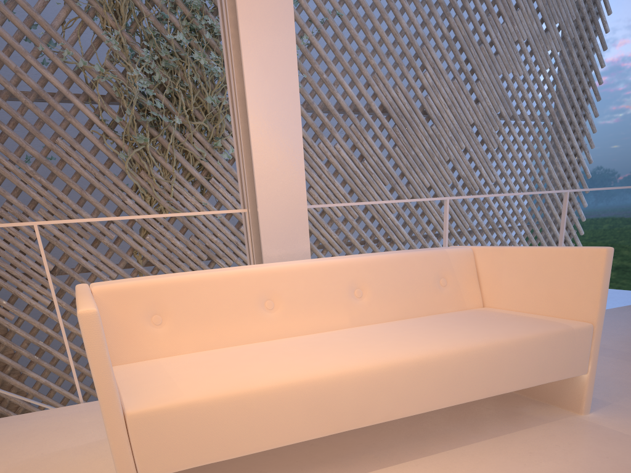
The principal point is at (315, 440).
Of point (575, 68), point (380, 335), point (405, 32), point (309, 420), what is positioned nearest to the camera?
point (309, 420)

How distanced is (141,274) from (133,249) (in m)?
0.14

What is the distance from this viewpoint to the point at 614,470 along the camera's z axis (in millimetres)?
881

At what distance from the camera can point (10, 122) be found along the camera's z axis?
7.67 ft

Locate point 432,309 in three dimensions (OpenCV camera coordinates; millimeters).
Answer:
(292, -325, 1260)

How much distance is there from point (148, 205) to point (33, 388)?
1.15 meters

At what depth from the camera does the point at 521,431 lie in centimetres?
106

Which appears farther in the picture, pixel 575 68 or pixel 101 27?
pixel 575 68

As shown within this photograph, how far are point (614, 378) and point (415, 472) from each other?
2.53ft

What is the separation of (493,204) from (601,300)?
131 inches

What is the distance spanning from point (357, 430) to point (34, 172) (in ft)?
7.42

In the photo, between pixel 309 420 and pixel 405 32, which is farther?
pixel 405 32

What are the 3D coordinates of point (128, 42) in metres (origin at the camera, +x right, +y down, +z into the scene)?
(-0.89, -1.90, 2.42)

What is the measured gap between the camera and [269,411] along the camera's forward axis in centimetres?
80

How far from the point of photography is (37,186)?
2.41 metres

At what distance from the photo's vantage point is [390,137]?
3.33 metres

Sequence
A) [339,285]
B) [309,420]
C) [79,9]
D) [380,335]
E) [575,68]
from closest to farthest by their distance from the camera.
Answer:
[309,420]
[380,335]
[339,285]
[79,9]
[575,68]

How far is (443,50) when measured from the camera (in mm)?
3266

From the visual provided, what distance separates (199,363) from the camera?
92 cm

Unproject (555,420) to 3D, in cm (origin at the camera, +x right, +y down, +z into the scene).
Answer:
(52, -4, 111)

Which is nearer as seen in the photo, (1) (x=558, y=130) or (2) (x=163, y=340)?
(2) (x=163, y=340)

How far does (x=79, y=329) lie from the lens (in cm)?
274

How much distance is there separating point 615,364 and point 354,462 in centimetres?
96
